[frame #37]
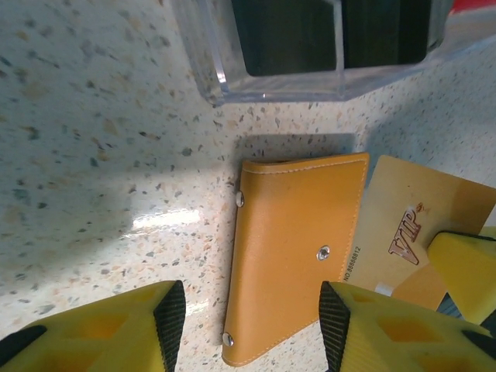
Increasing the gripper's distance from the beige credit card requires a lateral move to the left.
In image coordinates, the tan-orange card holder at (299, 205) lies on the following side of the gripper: right.
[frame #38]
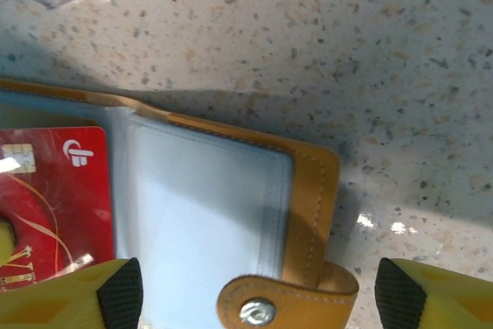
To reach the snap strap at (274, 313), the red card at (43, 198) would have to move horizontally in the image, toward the right.
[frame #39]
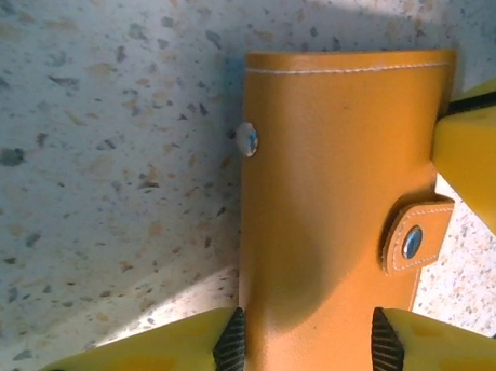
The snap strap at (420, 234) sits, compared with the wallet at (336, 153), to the right in the photo.
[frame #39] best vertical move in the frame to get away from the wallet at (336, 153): down
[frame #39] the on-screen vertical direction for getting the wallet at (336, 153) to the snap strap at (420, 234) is down
